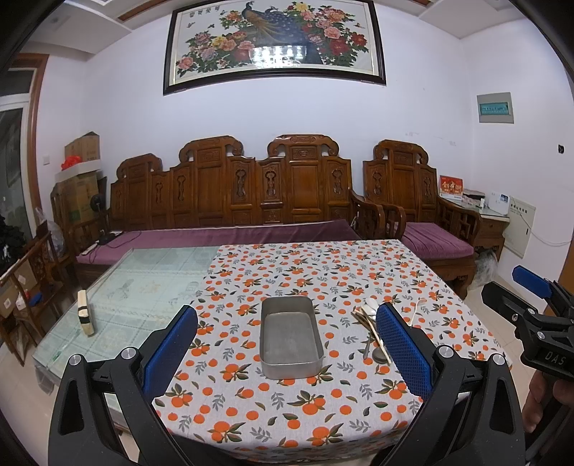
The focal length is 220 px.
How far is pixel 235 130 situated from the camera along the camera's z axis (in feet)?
4.80

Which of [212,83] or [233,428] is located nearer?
[233,428]

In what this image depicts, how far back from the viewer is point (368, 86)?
1318mm

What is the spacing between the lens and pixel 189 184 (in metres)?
1.54

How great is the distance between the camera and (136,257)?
868 millimetres

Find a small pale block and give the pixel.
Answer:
(85, 313)

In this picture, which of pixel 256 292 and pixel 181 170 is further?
pixel 181 170

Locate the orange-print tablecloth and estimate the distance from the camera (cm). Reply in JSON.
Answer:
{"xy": [305, 405], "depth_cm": 31.4}

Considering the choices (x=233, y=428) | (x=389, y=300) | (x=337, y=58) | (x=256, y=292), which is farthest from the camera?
(x=337, y=58)

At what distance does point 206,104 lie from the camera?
137.7 centimetres

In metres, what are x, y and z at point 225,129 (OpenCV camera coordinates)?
(-0.461, -0.863, 1.461)

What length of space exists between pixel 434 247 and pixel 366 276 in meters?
0.70

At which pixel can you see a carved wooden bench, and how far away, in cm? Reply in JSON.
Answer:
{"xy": [233, 201], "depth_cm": 155.9}

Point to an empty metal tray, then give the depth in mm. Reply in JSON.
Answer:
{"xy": [291, 339], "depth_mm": 470}

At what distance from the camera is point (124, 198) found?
1536mm

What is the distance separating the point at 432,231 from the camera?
52.50 inches

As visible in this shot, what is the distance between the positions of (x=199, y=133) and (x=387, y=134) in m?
1.48

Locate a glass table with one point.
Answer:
[144, 287]

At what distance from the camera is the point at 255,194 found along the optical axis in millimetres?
1553

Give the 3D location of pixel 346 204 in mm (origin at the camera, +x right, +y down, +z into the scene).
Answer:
(434, -291, 1558)

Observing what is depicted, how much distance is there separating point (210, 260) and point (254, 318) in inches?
15.74

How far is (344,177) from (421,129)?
0.86 m
